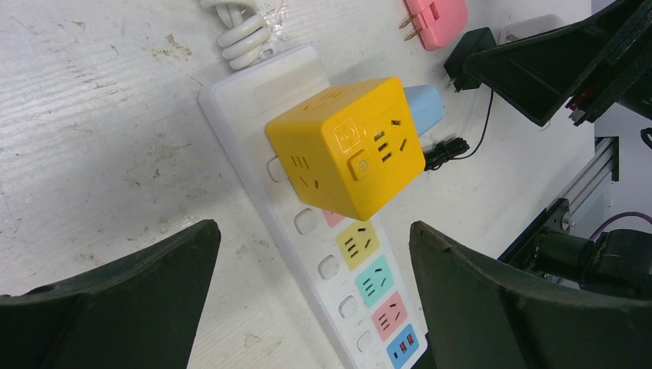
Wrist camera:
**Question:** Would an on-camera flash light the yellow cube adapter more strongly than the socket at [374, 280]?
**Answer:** yes

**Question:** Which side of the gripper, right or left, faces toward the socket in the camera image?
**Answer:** right

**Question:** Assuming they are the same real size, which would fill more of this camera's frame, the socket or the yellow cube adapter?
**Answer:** the yellow cube adapter

